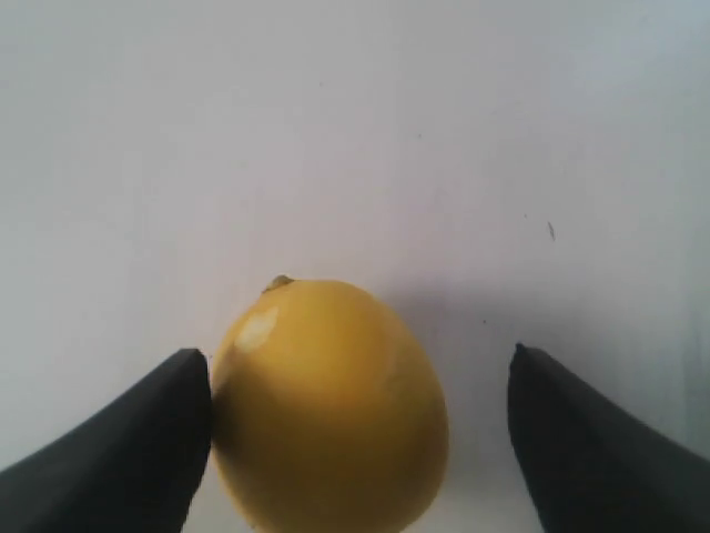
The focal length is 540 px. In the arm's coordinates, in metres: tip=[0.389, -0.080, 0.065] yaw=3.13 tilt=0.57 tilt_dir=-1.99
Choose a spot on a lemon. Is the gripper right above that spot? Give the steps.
Lemon: pixel (334, 415)
Where the gripper would land: (361, 387)
Error right in the image ≈ -0.008 m
Error up in the image ≈ -0.005 m
Image right, in the arm's axes = (cos(yaw), sin(yaw)) = (cos(3.13), sin(3.13)) = (-1.000, 0.012)
Image up, in the arm's axes = (-sin(yaw), cos(yaw)) = (-0.012, -1.000)
Move = error right × image right + error up × image up = -0.008 × (-1.000, 0.012) + (-0.005) × (-0.012, -1.000) = (0.008, 0.005) m
New position = tip + move = (0.389, -0.080) + (0.008, 0.005) = (0.397, -0.075) m
Distance to move = √(0.008² + 0.005²) = 0.009 m
Lined up (within 0.02 m)? 0.009 < 0.02, so yes
